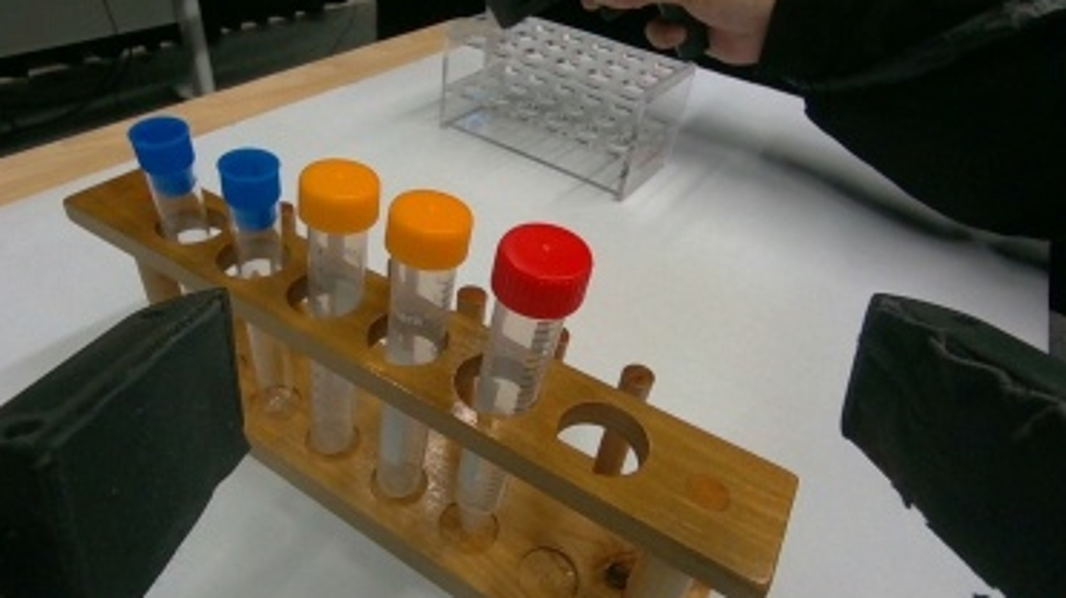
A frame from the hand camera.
A hand reaching in from which edge of the photo is more likely to knock the wooden test-tube rack @ column 696, row 510, right or left?
Right.

If this photo were placed immediately to the right of another photo, would the blue cap @ column 248, row 168 be closer to the join than to this photo's outer edge?
Yes.

